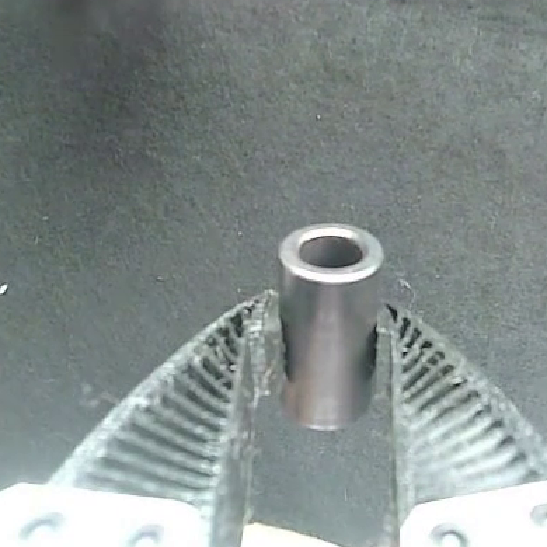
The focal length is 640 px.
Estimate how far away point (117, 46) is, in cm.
24.1
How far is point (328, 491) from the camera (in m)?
0.235
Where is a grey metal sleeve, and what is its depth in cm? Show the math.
Position in the image: (328, 338)
Edge pixels: (331, 223), (331, 429)
Span in pixels = 429 - 223 = 206 px
Physical span ≈ 4.2 cm
Distance from the camera = focal length · physical span / span in pixels = 640 · 4.2 / 206 = 13.0 cm
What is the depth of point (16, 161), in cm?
23.8
